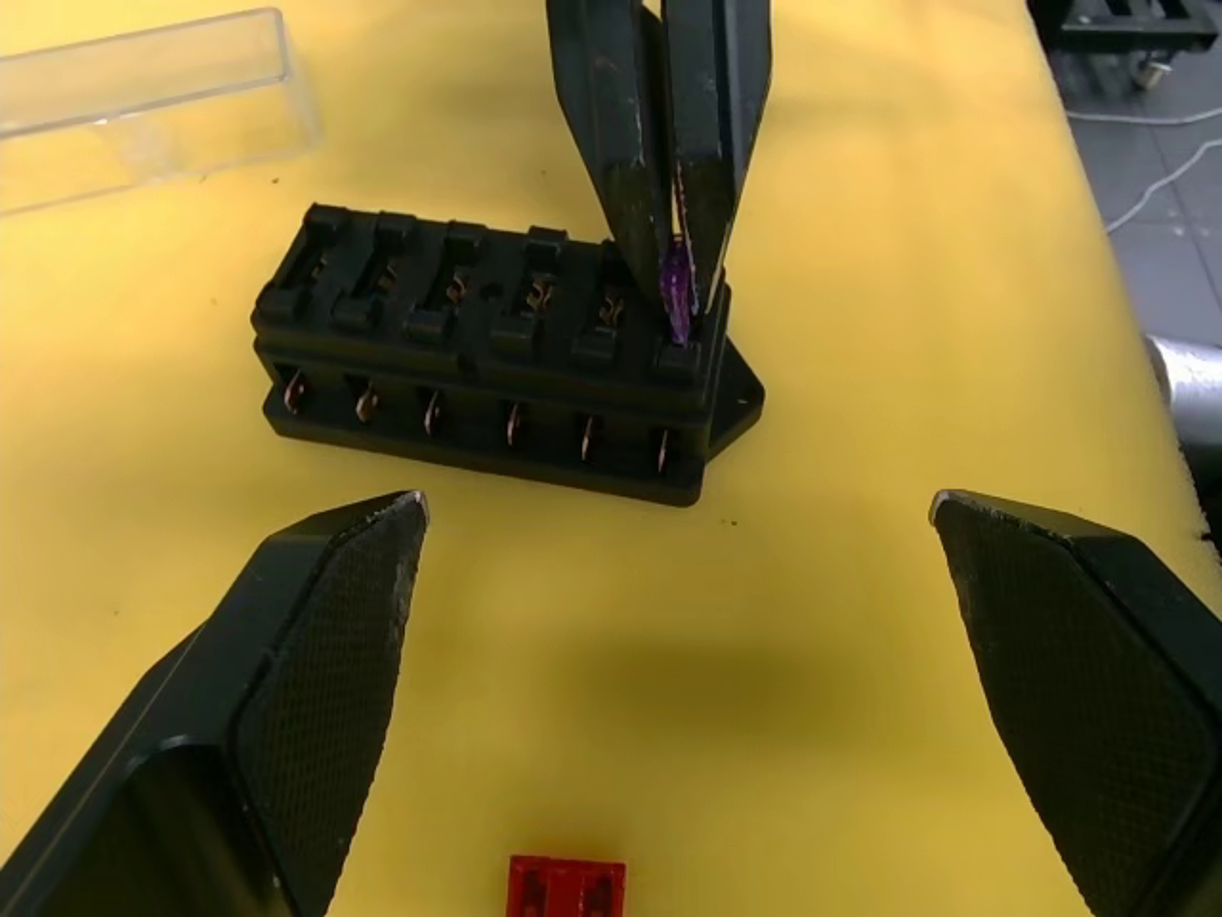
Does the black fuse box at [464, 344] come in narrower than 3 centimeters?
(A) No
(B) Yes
A
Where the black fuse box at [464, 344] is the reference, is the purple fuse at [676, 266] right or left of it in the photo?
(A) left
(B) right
B
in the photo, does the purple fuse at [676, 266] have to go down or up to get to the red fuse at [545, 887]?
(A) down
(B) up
A
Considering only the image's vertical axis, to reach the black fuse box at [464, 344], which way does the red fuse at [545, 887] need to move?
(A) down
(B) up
B
